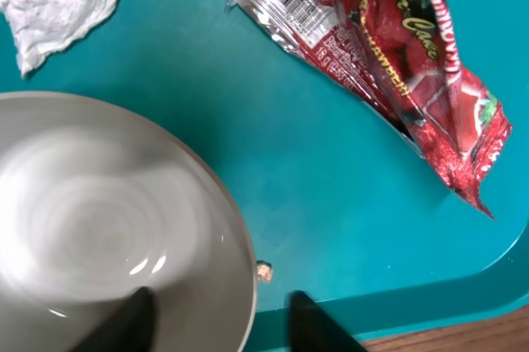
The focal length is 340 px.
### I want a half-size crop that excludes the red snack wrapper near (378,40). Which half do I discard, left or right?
Right

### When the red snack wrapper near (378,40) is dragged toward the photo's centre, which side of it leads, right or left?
Left

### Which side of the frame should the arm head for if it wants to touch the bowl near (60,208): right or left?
Left

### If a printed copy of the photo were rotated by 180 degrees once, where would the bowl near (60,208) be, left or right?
Right

